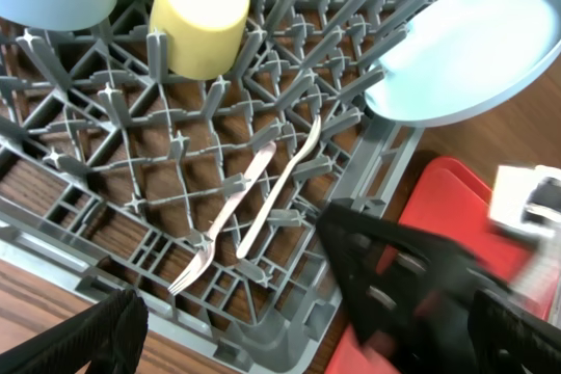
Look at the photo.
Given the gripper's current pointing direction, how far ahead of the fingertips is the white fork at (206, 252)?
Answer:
7 in
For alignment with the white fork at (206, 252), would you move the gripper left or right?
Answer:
left
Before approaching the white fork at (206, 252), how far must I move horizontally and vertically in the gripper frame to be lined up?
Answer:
left: 4 in, then down: 4 in
